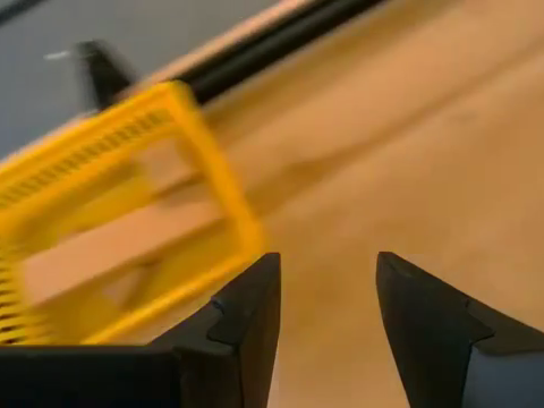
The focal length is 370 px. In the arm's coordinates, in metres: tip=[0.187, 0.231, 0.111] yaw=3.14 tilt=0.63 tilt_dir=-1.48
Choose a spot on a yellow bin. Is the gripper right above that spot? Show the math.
Yellow bin: pixel (71, 183)
Going straight down, the gripper lands at: (330, 291)
Gap right in the image: about -0.159 m
Gap up in the image: about 0.066 m
Image right, in the arm's axes = (cos(yaw), sin(yaw)) = (cos(3.14), sin(3.14)) = (-1.000, 0.002)
Image up, in the arm's axes = (-sin(yaw), cos(yaw)) = (-0.002, -1.000)
Move = gap right * image right + gap up * image up = -0.159 * (-1.000, 0.002) + 0.066 * (-0.002, -1.000) = (0.159, -0.066) m
Target = tip + move = (0.187, 0.231) + (0.159, -0.066) = (0.346, 0.165) m
Distance to move = sqrt(0.159^2 + (-0.066)^2) = 0.172 m
Lined up (within 0.02 m)? 0.172 >= 0.02, so no
